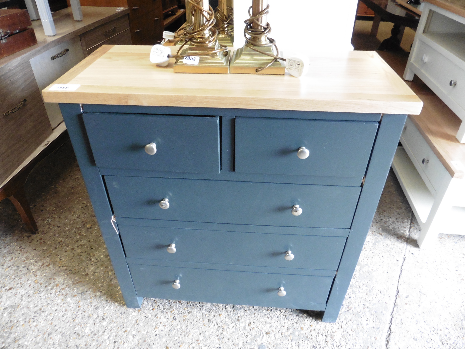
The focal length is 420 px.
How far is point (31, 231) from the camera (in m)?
1.727
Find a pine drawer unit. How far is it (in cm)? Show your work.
Location: (235, 174)
Opposite edges: (79, 163), (383, 182)
Span in the image = sqrt((383 - 79)**2 + (182 - 163)**2) = 305 px
Physical span ~ 75.4 cm
Distance = focal length * physical span / span in the image = 420 * 75.4 / 305 = 103.8 cm
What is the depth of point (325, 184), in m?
1.041
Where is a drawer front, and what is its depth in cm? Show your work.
Location: (233, 202)
Opposite edges: (110, 196), (354, 207)
Span in the image = sqrt((354 - 110)**2 + (207 - 196)**2) = 244 px
Physical span ~ 62.9 cm
Distance = focal length * physical span / span in the image = 420 * 62.9 / 244 = 108.3 cm
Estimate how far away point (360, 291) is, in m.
1.495
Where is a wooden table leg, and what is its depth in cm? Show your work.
Location: (24, 209)
Opposite edges: (16, 190), (34, 233)
Span in the image = sqrt((34 - 16)**2 + (233 - 190)**2) = 47 px
Physical span ~ 18.0 cm
Distance = focal length * physical span / span in the image = 420 * 18.0 / 47 = 160.9 cm
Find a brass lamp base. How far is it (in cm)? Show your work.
Location: (204, 61)
Opposite edges: (175, 62), (228, 61)
Span in the image = sqrt((228 - 175)**2 + (62 - 61)**2) = 53 px
Physical span ~ 13.1 cm
Distance = focal length * physical span / span in the image = 420 * 13.1 / 53 = 103.8 cm
